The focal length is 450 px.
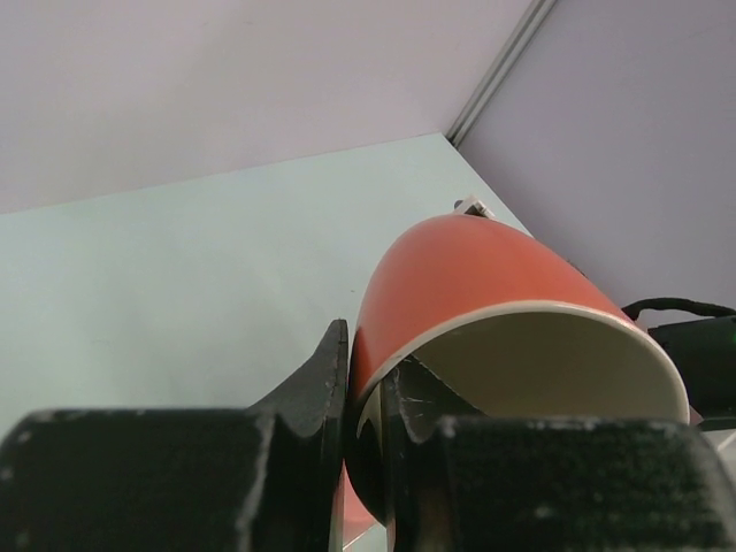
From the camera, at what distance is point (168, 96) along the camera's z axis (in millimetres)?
488

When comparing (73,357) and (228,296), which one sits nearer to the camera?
(73,357)

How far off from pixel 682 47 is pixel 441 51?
35.0cm

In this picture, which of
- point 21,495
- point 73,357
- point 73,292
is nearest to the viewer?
point 21,495

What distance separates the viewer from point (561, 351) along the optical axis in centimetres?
15.1

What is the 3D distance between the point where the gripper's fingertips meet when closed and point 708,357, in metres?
0.210

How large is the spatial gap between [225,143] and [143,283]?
21.7cm

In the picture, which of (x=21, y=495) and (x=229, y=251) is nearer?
(x=21, y=495)

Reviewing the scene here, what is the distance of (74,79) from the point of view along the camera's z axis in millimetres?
418

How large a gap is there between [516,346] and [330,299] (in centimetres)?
43.7

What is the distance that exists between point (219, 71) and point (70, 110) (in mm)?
155

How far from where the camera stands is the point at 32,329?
0.428 meters

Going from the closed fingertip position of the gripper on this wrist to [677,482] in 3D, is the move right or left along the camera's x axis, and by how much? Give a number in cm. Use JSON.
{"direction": "right", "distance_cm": 2.3}

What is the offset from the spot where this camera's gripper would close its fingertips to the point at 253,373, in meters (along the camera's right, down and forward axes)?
(-0.128, 0.085, 0.343)

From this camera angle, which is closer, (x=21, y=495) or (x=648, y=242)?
(x=21, y=495)

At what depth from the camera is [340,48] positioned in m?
0.579

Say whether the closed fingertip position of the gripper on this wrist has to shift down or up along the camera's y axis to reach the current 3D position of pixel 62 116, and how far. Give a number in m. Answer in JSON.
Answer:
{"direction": "up", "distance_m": 0.179}

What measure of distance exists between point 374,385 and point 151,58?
47.4 cm

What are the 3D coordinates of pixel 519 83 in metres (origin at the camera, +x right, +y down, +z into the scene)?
(0.277, -0.369, 0.840)

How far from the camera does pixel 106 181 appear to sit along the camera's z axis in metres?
0.527

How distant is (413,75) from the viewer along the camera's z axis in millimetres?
718

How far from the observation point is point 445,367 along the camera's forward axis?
0.169 meters

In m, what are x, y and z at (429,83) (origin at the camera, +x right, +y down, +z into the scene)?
(0.098, -0.334, 0.762)

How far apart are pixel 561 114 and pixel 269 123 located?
1.716 feet

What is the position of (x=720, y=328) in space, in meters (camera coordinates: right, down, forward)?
(0.195, 0.027, 0.249)

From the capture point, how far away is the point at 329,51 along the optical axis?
22.54 inches

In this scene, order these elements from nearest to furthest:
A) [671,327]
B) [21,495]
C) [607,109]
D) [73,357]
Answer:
[21,495]
[671,327]
[73,357]
[607,109]
